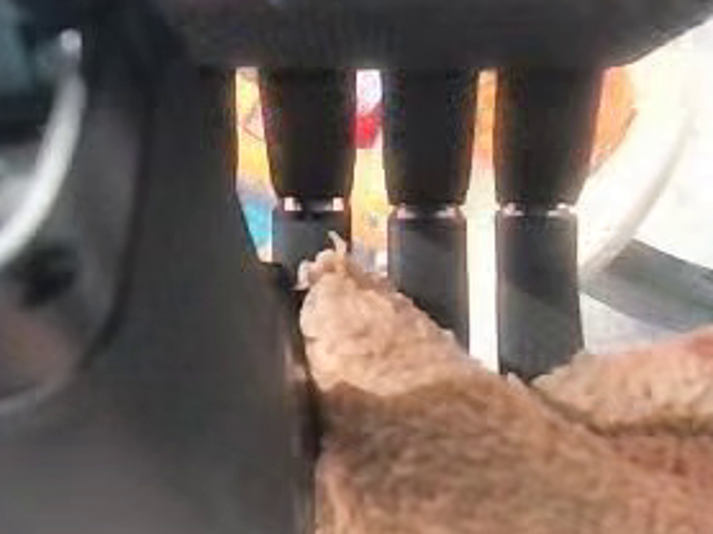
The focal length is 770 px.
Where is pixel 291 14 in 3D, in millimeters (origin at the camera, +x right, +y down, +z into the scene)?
(-5, -20, 60)

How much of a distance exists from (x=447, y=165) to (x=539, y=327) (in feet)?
0.107

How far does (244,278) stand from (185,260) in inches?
0.41

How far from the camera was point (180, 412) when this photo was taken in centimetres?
7.0

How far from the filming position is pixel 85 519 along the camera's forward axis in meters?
0.072

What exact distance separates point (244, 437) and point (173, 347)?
1.8 cm

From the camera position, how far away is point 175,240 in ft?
0.213

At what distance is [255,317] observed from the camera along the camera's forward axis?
0.078m

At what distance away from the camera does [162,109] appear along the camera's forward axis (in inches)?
2.43

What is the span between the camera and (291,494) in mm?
87

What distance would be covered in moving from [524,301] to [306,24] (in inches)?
3.31

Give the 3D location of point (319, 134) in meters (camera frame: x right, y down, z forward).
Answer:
(-0.006, -0.022, 0.130)

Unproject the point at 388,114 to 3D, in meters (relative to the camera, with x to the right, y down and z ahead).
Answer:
(0.006, -0.026, 0.130)

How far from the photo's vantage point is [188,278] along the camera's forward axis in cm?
6.7

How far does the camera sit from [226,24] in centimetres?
6.2

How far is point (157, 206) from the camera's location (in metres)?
0.062
